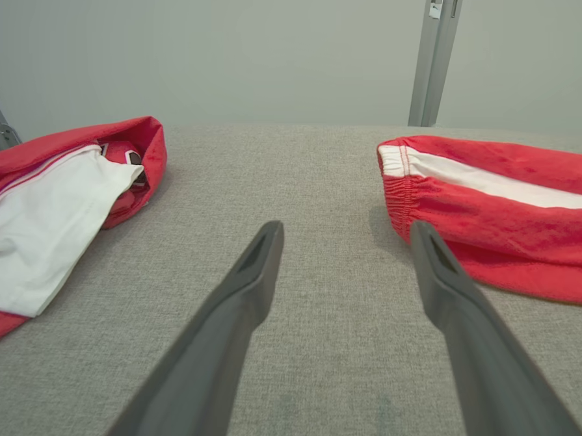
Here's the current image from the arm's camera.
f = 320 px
- Camera-to-surface at (2, 38) range?
- 71.4cm
- closer to camera: the surface at (262, 253) or the surface at (256, 16)?
- The surface at (262, 253)
- How far from the camera would you say the surface at (244, 12) is?
- 62.6cm
- The surface at (235, 234) and the surface at (398, 301): which of them is farther from the lens?
- The surface at (235, 234)
- Is it more than 30cm from the camera to the surface at (427, 346)? (Y/N)
- N
- Estimate how far the surface at (235, 234) lies from the surface at (427, 346) in the physical scene.
- 15.4cm
- Say how far the surface at (256, 16) is from the surface at (262, 253).
- 67.2cm
- What's the spatial distance between the surface at (398, 301) and the surface at (244, 12)?
- 64.6cm
